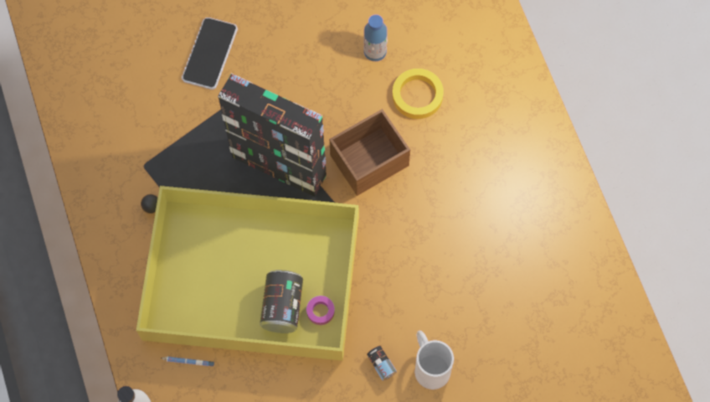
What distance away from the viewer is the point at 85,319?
350.4 cm

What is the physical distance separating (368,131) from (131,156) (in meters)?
0.50

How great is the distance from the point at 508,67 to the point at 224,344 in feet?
2.77

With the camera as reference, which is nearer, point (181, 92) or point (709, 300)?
point (181, 92)

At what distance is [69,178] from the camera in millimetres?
2894

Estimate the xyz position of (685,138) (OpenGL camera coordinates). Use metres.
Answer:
(0.865, 0.163, -3.666)

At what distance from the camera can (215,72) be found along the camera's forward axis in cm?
296.8

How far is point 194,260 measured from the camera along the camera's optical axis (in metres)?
2.83

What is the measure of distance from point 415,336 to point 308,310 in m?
0.22

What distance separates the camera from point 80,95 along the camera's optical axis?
9.713 feet

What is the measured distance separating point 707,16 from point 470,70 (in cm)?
110.6

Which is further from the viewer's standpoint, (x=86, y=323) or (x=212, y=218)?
(x=86, y=323)

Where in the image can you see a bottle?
(375, 38)

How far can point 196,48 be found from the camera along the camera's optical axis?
2989 millimetres

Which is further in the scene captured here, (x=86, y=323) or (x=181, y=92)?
(x=86, y=323)

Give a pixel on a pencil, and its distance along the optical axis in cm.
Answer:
[188, 361], 274.7 cm

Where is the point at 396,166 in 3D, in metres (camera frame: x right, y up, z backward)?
(0.084, 0.071, -2.855)

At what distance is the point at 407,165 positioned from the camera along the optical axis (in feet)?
9.48

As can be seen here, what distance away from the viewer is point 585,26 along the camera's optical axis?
3784 mm
